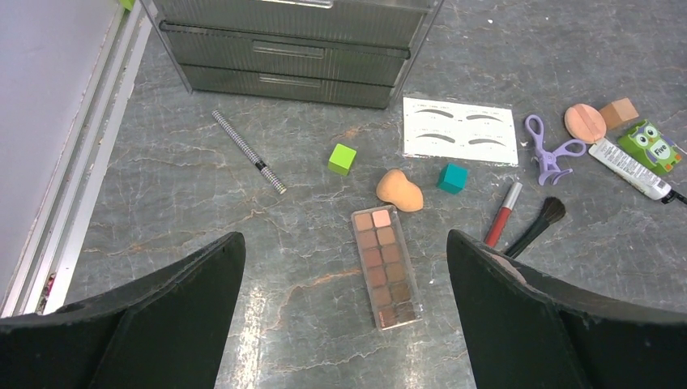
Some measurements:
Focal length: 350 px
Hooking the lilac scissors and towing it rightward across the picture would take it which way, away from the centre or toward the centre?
away from the centre
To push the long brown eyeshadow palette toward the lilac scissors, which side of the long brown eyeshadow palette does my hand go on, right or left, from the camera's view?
left
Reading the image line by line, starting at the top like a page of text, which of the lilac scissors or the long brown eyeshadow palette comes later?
the long brown eyeshadow palette
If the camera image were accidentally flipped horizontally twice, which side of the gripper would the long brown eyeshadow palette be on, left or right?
right
